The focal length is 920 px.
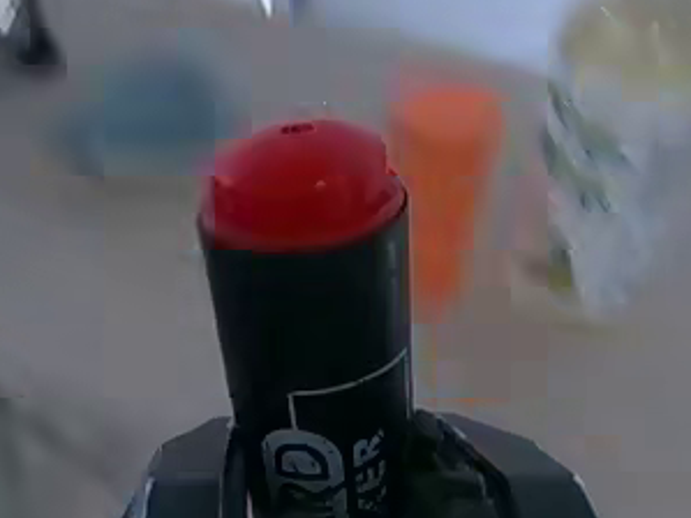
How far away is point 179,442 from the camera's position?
8.4cm

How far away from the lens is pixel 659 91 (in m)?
0.39

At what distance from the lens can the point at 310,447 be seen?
0.09 m

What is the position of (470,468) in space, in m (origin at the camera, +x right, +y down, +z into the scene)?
(0.011, 0.019, 0.083)

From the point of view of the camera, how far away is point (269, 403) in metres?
0.09

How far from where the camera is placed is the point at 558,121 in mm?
415

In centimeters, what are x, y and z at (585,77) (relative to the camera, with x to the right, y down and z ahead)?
(9.6, -7.3, 39.3)

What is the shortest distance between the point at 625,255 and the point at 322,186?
36.1 centimetres

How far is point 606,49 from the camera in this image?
0.39 metres

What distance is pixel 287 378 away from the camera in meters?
0.08

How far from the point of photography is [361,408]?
8.6cm

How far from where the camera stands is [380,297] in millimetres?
85

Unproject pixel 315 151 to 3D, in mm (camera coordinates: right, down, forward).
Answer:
(-3, -10, 85)
